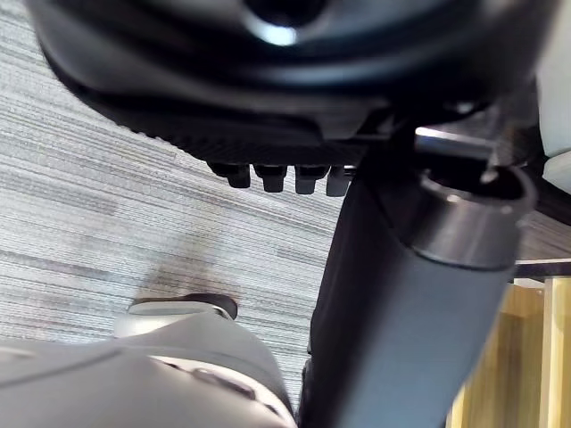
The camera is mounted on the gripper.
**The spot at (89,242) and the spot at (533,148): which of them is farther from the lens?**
Farther: the spot at (533,148)

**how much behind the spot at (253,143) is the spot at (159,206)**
Roughly 43.8 centimeters.

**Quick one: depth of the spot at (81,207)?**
Roughly 45.0 centimeters.

